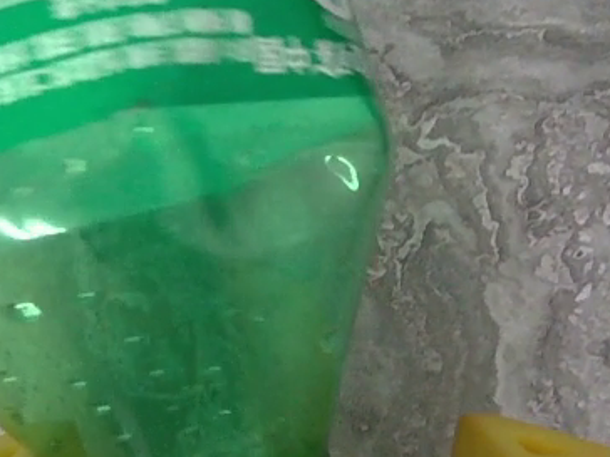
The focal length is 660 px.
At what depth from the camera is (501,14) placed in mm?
117

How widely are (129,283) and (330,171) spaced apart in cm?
2.1

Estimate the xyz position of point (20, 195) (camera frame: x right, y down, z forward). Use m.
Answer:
(-0.022, -0.003, 0.050)

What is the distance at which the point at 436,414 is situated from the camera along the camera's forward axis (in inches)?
4.39

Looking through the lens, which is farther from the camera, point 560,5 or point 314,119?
point 560,5

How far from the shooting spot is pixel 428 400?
4.39 inches

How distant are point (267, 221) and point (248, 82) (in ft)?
0.04

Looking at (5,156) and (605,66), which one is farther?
(605,66)

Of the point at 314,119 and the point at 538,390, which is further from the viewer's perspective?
the point at 538,390

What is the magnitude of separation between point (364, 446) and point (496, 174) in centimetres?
5.1

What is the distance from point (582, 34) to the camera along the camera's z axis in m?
0.12

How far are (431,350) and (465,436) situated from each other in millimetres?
22

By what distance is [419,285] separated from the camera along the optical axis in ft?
0.37

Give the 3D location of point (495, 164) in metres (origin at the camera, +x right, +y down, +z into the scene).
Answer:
(0.033, -0.011, 0.115)

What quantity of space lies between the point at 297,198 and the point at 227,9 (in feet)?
0.06

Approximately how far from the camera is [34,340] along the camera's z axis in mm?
55

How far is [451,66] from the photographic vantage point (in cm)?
11.6

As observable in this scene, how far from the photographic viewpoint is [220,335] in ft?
0.19

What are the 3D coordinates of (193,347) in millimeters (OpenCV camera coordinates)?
(-10, 10, 58)

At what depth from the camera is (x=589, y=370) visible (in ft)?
0.37

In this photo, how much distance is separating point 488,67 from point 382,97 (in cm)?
2.0
